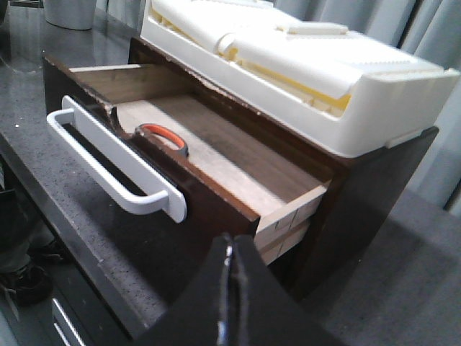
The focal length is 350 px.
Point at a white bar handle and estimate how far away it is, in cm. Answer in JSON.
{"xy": [163, 196], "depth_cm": 27.6}
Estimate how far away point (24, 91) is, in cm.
70.8
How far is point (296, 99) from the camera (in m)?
0.33
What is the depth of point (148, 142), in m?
0.29
